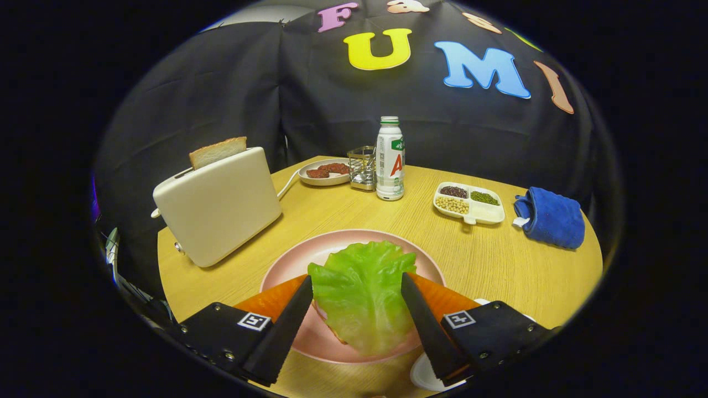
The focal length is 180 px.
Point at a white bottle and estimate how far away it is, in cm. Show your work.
Position in the image: (390, 160)
Opposite edges: (375, 158), (405, 158)
Span in the image = 405 - 375 = 30 px
Real span ≈ 6.0 cm
Distance from the camera = focal length · real span / span in the image = 180 · 6.0 / 30 = 36.0 cm
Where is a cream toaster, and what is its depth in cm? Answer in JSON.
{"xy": [221, 207], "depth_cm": 21.2}
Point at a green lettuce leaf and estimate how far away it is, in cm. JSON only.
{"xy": [362, 290], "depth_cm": 13.8}
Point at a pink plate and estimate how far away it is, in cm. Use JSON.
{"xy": [288, 265], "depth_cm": 20.8}
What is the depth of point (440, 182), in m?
0.461
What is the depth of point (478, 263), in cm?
19.6
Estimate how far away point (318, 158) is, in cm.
78.3
